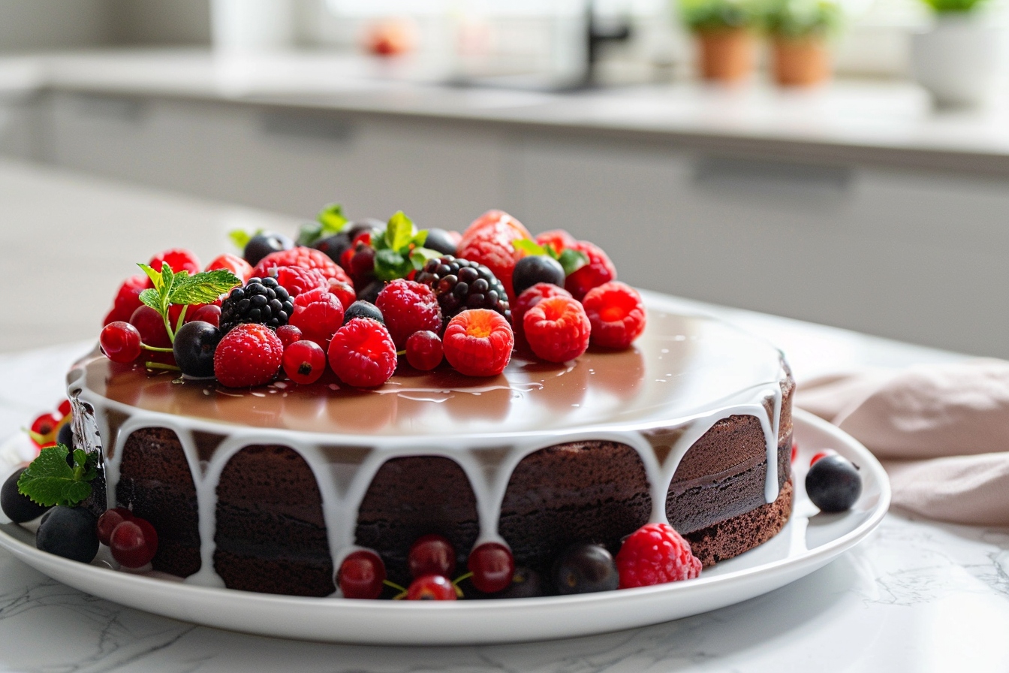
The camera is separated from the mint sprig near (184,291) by 52.8 centimeters.
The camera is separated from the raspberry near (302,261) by 57.8 centimeters.
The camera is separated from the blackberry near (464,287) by 54.9 centimeters.
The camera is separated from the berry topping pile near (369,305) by 53.8 centimeters.
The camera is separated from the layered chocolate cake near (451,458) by 48.2 centimeters.
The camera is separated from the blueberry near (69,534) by 49.7 centimeters.
